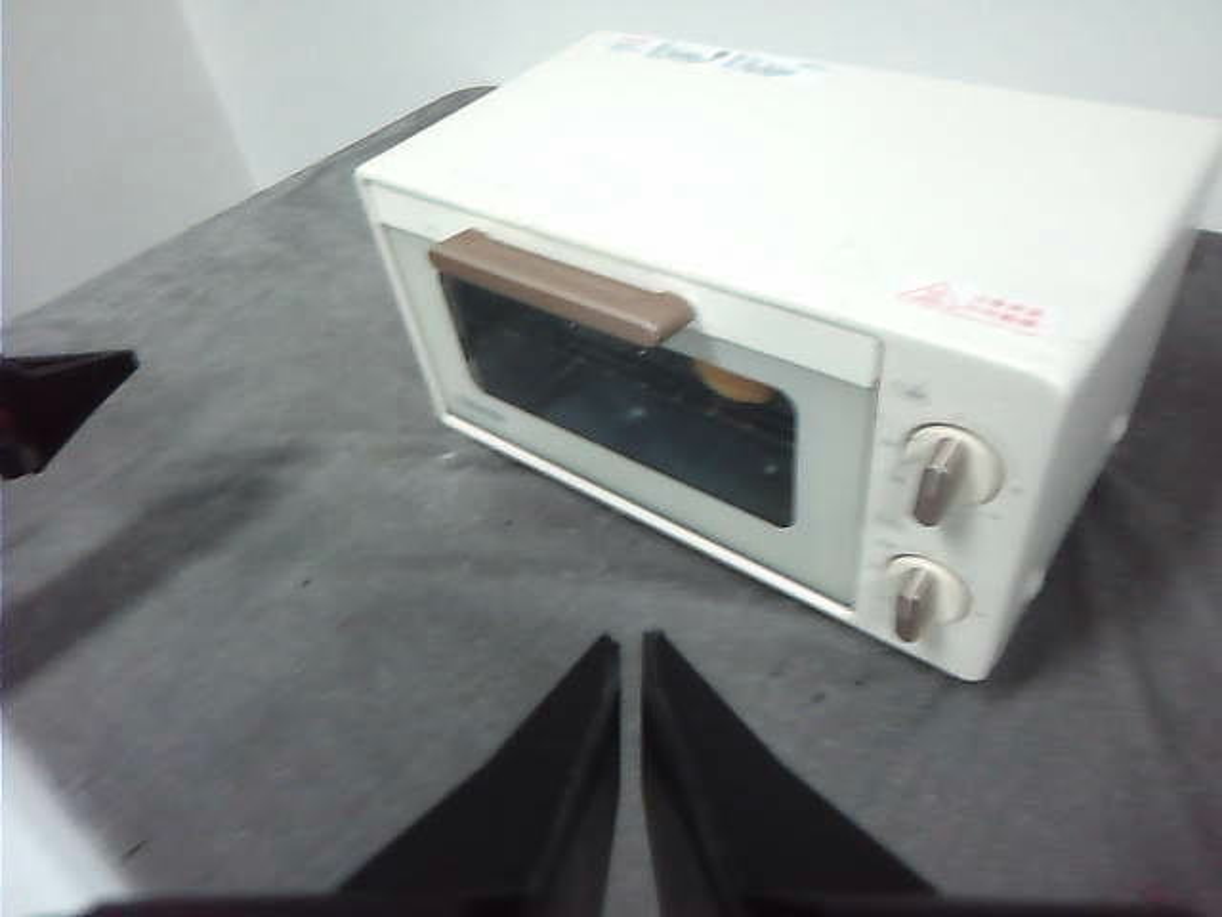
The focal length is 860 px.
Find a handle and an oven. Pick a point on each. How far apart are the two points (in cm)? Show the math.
Handle: at (560, 289), depth: about 36.7 cm
Oven: at (802, 325), depth: about 32.4 cm
Offset in the image plane: about 9.7 cm
Depth offset = 36.7 - 32.4 = 4.3 cm
Distance = sqrt(offset in the image plane^2 + depth offset^2) = sqrt(9.7^2 + 4.3^2) = 10.6 cm
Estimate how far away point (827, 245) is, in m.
0.342
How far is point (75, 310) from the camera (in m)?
0.787
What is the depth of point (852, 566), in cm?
39.7
